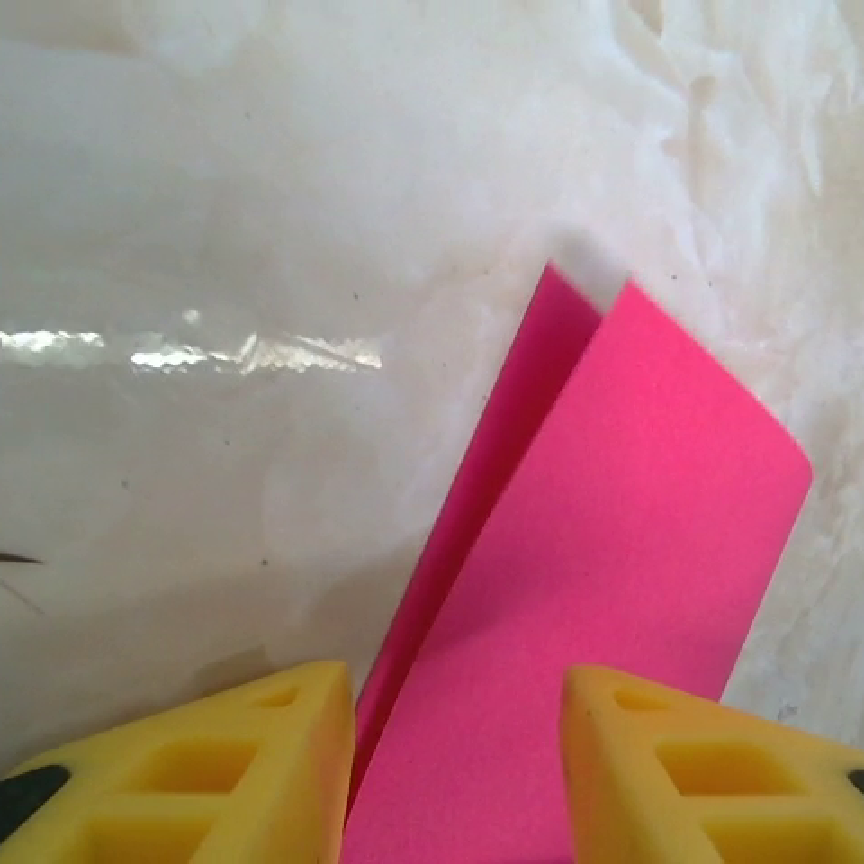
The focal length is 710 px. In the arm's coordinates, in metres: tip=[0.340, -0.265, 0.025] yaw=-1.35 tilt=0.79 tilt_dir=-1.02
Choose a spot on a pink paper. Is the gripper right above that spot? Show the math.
Pink paper: at (629, 548)
Spot straight below the gripper: (411, 668)
Offset right in the picture ≈ 0.048 m
Offset up in the picture ≈ 0.007 m
Picture right, in the arm's axes = (cos(yaw), sin(yaw)) = (cos(-1.35), sin(-1.35)) = (0.219, -0.976)
Picture up, in the arm's axes = (-sin(yaw), cos(yaw)) = (0.976, 0.219)
Move = offset right × picture right + offset up × picture up = 0.048 × (0.219, -0.976) + 0.007 × (0.976, 0.219) = (0.017, -0.045) m
Goal = tip + move = (0.340, -0.265) + (0.017, -0.045) = (0.357, -0.310) m
Length of the move = √(0.017² + (-0.045)²) = 0.048 m
Lined up (within 0.02 m)? 0.048 ≥ 0.02, so no
